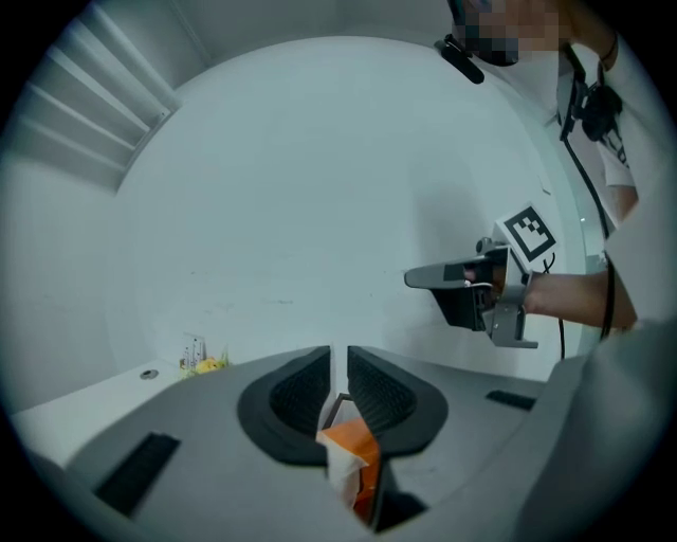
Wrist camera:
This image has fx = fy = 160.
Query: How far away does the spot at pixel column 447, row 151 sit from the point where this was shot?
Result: 332 millimeters
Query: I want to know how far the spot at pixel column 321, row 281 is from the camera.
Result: 323 millimeters
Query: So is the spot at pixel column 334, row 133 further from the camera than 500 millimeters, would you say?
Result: no
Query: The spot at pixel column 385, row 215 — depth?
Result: 326 millimeters
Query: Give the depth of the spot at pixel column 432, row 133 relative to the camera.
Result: 336 millimeters
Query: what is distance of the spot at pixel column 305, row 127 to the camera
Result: 343 millimeters
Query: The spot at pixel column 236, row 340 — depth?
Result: 320 millimeters
